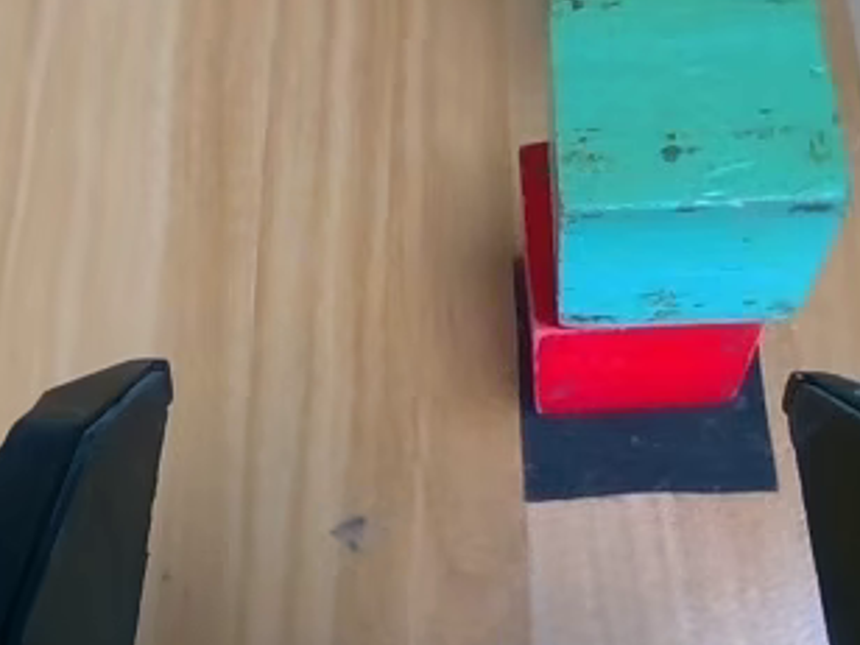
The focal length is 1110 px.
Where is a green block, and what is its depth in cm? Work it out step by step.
Pixel: (696, 141)
Edges: (553, 156), (841, 146)
Apparent size = √((841 - 553)² + (156 - 146)²) = 288 px
Actual size ≈ 4.2 cm
Distance = focal length · actual size / apparent size = 1110 · 4.2 / 288 = 16.2 cm
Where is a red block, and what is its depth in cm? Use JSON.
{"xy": [677, 364], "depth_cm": 21.1}
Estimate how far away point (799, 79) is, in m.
0.167
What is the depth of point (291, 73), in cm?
28.2
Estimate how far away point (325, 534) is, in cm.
23.1
